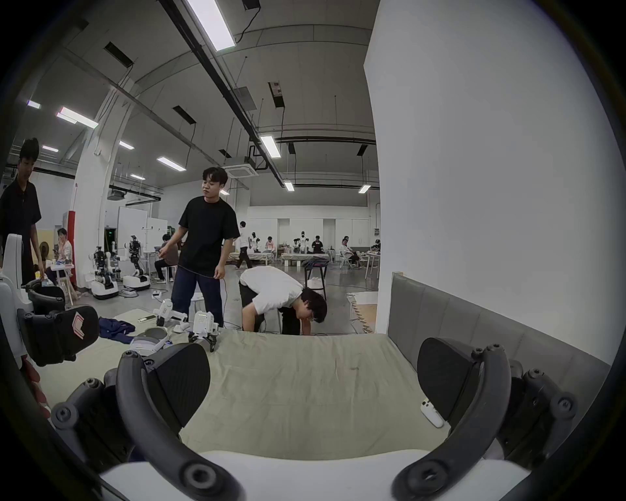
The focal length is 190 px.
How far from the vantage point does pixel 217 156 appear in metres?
7.401

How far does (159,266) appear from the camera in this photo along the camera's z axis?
11.599ft

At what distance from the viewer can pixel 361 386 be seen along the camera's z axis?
578mm

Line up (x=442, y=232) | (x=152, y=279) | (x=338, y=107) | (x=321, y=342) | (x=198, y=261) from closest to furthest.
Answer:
(x=442, y=232) < (x=321, y=342) < (x=198, y=261) < (x=152, y=279) < (x=338, y=107)

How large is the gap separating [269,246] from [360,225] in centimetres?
439.0

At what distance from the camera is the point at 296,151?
7717 mm

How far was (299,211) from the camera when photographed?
28.234 ft

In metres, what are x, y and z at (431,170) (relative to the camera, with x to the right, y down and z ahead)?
(0.534, -0.366, 0.677)

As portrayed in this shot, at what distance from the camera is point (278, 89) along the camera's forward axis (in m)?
3.868

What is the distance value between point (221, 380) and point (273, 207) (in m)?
8.617

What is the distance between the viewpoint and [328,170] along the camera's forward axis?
8.900 meters

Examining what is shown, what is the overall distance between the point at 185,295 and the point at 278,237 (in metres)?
7.278

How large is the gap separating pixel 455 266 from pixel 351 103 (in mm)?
6031

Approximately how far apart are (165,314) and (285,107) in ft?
20.518

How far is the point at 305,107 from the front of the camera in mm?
4741

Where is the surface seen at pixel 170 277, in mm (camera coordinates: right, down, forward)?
(-3697, 692, 3863)

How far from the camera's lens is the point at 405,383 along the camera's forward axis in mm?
556

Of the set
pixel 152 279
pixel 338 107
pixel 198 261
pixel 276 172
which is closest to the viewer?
pixel 198 261

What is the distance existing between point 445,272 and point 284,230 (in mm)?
8294

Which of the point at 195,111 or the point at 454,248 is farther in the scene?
the point at 195,111

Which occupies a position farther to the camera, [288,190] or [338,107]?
[288,190]

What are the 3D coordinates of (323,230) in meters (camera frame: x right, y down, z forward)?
(0.472, -0.958, 8.566)

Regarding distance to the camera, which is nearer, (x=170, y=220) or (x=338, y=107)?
(x=338, y=107)
